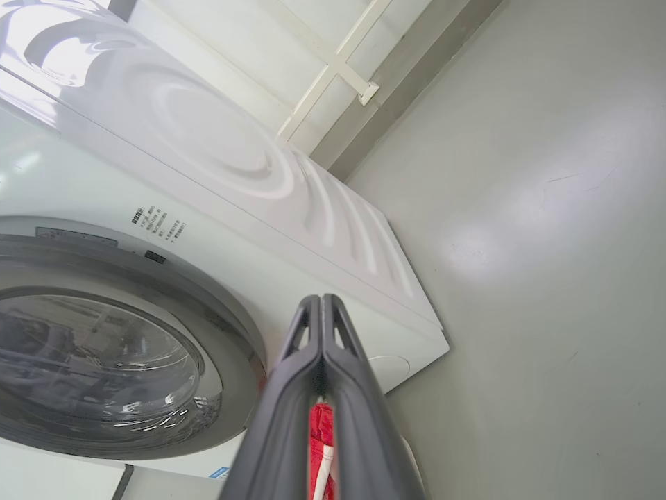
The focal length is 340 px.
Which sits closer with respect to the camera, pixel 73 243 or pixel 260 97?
pixel 73 243

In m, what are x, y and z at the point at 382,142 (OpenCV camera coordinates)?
(0.166, -0.358, 1.151)

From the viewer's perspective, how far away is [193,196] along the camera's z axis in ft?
1.16

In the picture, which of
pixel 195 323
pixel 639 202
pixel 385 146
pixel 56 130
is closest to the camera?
pixel 56 130

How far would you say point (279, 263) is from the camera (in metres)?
0.40

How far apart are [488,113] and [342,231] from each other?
48.6 centimetres

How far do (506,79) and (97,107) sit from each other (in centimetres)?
83.3

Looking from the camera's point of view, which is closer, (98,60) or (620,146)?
(98,60)

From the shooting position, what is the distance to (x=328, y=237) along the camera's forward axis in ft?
1.73

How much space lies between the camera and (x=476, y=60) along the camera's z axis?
934 mm

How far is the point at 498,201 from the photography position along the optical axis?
2.138 ft

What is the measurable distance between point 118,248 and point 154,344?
23.1cm

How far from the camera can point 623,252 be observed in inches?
17.56

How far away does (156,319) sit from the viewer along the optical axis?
0.38m

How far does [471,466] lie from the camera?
0.47 metres

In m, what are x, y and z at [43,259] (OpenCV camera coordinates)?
(-0.277, 0.009, 0.303)

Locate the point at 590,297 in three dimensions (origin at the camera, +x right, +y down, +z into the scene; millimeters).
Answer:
(331, 61, 451)

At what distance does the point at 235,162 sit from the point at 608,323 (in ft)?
1.71

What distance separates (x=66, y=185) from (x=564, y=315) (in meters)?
0.61

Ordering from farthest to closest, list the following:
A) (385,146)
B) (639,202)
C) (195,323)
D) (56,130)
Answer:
(385,146)
(639,202)
(195,323)
(56,130)

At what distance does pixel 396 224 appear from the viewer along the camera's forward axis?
0.87 m

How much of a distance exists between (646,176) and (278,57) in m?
1.04

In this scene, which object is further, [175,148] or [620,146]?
[620,146]
